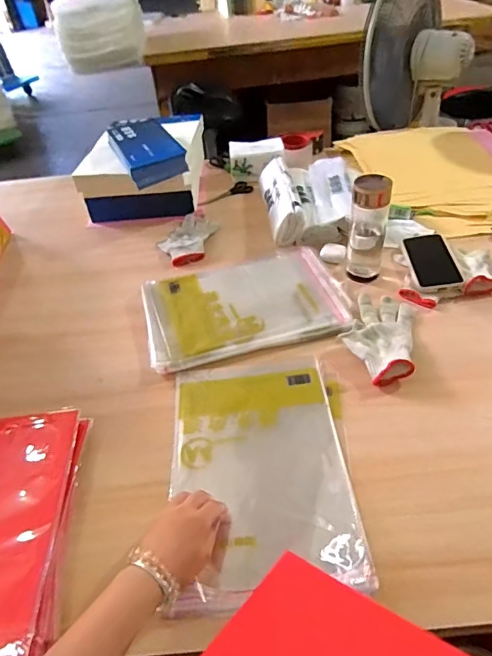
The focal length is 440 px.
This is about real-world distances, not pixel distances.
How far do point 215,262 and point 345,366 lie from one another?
1.198ft

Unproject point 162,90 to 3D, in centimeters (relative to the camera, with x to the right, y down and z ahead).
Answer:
(-44.3, -125.8, 234.6)

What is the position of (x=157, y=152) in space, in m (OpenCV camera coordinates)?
(-0.191, -0.378, 0.952)

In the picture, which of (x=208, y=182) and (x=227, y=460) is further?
(x=208, y=182)

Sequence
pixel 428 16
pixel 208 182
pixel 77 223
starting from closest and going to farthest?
1. pixel 77 223
2. pixel 208 182
3. pixel 428 16

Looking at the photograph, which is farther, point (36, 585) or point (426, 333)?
point (426, 333)

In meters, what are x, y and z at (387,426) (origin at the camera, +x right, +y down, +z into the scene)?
(0.192, 0.135, 0.602)

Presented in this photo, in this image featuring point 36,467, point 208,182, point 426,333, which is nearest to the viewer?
point 36,467

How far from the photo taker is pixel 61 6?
2109mm

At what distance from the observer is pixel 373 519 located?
52.7 cm

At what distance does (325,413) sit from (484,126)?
3.683ft

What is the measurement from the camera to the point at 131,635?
0.39 metres

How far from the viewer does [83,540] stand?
52.4 cm

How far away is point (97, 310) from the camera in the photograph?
2.754 ft

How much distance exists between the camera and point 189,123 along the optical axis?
116.9 centimetres

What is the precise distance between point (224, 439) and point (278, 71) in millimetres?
2352

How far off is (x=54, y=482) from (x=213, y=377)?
262mm

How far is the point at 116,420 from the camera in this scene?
2.119 feet

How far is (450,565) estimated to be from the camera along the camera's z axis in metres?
0.50

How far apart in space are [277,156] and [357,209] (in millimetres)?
440

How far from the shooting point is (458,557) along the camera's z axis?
50.6 cm

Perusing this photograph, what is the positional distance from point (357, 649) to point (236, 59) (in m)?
2.35

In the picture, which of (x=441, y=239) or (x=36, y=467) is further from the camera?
(x=441, y=239)
